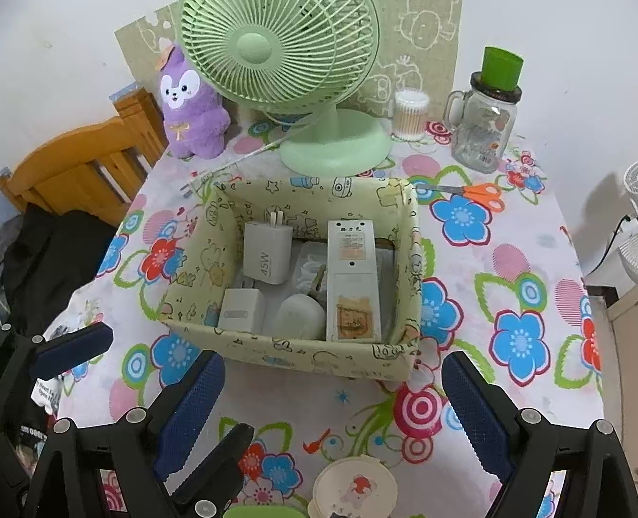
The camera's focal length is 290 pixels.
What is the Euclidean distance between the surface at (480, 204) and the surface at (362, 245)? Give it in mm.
206 millimetres
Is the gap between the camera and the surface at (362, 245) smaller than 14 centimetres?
No
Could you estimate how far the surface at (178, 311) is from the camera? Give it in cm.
About 22.4 centimetres.
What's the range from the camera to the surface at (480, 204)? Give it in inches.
Close to 13.8 inches.
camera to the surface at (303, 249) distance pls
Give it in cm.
Somewhere near 30.2 centimetres.
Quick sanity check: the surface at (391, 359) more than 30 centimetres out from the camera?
No
